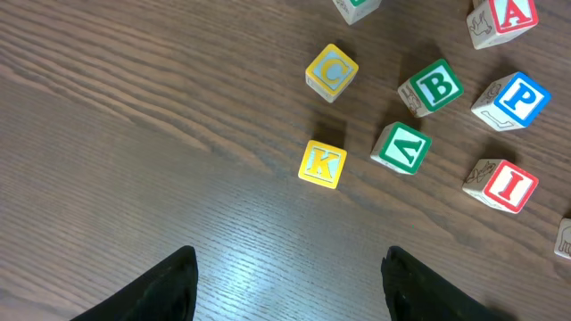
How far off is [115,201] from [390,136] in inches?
9.58

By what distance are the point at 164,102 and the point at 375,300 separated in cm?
25.1

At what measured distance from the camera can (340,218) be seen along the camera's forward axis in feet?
0.81

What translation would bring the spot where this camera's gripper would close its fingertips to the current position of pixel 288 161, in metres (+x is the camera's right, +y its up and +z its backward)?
(0.002, 0.033, -0.154)

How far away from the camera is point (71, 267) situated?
0.870ft

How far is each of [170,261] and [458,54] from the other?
0.26 meters

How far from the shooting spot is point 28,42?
26.8cm

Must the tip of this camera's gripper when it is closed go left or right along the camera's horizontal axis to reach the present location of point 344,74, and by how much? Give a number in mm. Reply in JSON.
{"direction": "right", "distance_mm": 43}

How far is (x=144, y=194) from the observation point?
259 millimetres

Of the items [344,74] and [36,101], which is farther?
[36,101]

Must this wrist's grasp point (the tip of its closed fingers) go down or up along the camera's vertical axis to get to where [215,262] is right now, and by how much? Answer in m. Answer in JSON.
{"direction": "down", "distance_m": 0.056}

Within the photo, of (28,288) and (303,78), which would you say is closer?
(303,78)

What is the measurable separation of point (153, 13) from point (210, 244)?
0.698 ft

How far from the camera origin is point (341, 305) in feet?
0.81

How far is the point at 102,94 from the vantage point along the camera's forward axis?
0.26 meters

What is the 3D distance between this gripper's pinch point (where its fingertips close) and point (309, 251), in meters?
0.16

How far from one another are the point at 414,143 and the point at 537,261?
0.15 metres

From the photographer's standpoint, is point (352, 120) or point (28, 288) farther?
point (28, 288)

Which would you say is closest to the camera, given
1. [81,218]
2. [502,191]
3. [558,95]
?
[502,191]

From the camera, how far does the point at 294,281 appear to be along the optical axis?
0.25 metres

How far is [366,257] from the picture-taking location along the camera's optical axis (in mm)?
245

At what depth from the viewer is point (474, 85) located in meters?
0.24

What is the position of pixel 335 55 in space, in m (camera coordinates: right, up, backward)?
(0.035, 0.079, -0.216)

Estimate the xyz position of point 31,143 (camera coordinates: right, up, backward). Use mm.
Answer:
(-239, 17, -267)

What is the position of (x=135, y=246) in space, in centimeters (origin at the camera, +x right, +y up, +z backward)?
(-13.8, -7.8, -26.0)

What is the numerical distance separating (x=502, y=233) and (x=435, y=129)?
10.1 centimetres

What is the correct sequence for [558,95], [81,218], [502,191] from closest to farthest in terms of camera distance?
[502,191] → [558,95] → [81,218]
